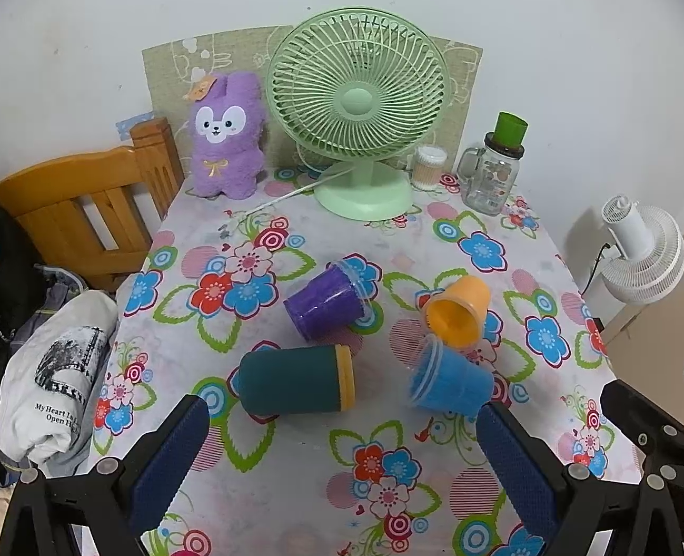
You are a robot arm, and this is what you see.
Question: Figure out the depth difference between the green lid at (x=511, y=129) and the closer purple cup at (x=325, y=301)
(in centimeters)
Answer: Around 9.7 centimetres, I think.

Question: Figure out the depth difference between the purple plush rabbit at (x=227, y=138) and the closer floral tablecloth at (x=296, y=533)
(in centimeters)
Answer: Around 23.8 centimetres, I think.

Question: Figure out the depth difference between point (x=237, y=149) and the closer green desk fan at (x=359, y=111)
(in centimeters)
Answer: Around 14.7 centimetres, I think.

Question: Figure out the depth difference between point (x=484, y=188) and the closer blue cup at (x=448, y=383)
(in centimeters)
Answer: Around 23.9 centimetres, I think.

